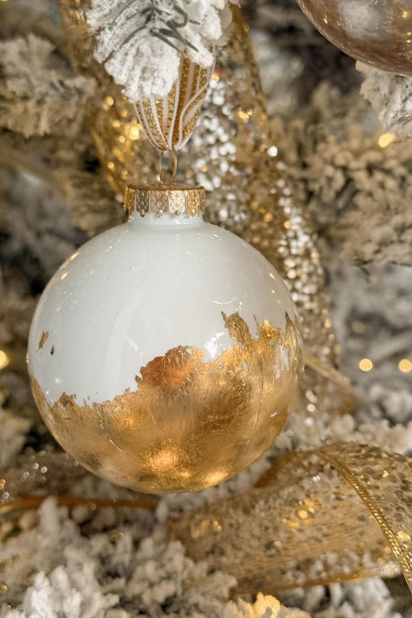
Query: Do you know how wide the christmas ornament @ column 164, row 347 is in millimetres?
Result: Best guess: 74 millimetres.
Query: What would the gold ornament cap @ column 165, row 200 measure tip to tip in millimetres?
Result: Estimated 23 millimetres.
